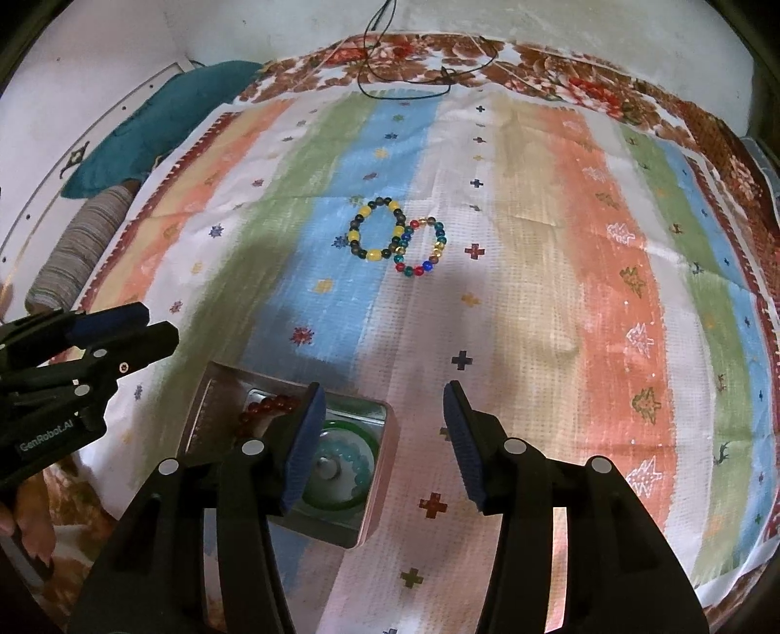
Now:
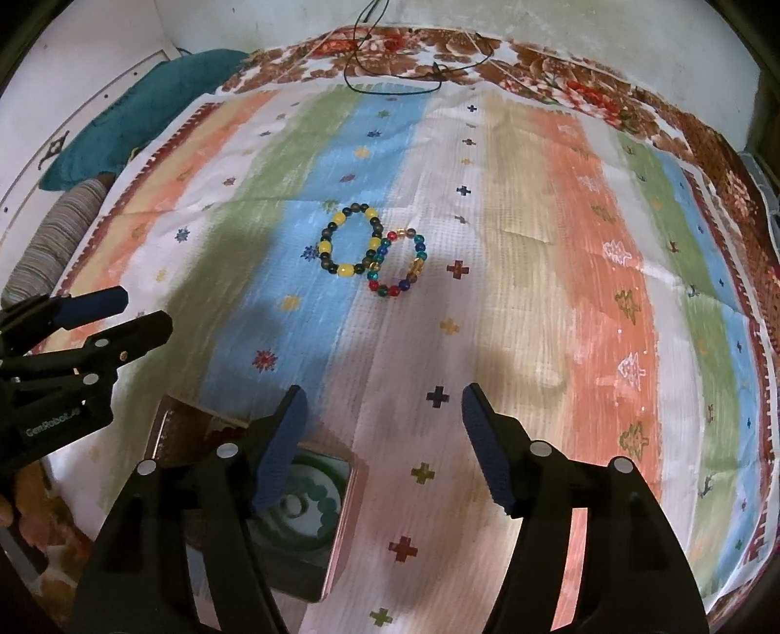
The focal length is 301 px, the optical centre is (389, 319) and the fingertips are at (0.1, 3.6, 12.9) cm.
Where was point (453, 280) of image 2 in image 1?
[471, 260]
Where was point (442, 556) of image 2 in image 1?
[469, 513]
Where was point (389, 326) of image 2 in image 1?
[415, 302]
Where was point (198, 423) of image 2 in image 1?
[238, 394]
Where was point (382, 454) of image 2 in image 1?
[413, 414]
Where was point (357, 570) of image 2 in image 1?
[389, 527]
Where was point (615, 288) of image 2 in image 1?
[620, 265]
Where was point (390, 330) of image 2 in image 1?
[417, 305]
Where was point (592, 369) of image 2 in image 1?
[602, 337]
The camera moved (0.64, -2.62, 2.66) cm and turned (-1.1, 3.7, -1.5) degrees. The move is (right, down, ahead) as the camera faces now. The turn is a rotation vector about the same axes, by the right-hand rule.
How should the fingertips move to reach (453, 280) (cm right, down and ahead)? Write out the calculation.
In image 1: (471, 260)
Lens distortion: too large to triangulate
Depth by eye: about 25.6 cm
Right of the camera: about 5.6 cm
Down from the camera: about -3.3 cm
Offset = (right, down, depth) - fingertips = (5.6, -3.3, 25.6) - (0.1, 3.6, 12.9) = (5.5, -6.9, 12.7) cm
Between the fingers? no
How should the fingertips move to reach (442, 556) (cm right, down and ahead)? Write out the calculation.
In image 1: (469, 513)
Lens distortion: too large to triangulate
Depth by eye: about 15.4 cm
Right of the camera: about 3.6 cm
Down from the camera: about 16.0 cm
Offset = (right, down, depth) - fingertips = (3.6, 16.0, 15.4) - (0.1, 3.6, 12.9) = (3.5, 12.4, 2.5) cm
Between the fingers? no
